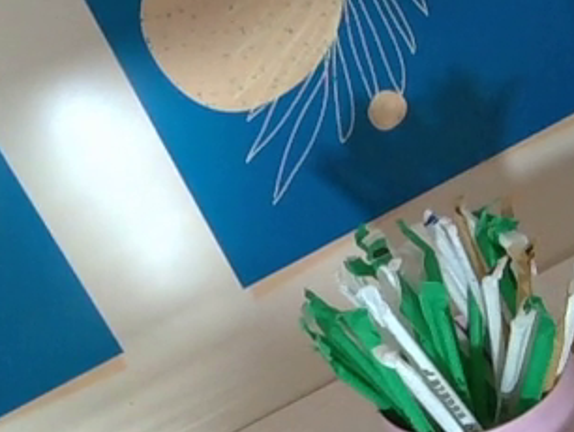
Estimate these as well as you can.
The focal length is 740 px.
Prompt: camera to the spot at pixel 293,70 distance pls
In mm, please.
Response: ~633 mm

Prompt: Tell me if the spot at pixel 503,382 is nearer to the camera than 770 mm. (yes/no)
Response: yes

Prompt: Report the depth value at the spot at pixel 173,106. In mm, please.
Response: ~621 mm

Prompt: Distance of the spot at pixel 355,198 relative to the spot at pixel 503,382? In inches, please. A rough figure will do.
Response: ~12 in

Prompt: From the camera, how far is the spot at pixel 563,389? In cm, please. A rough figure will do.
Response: ~38 cm

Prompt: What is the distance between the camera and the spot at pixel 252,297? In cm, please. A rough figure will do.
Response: ~69 cm

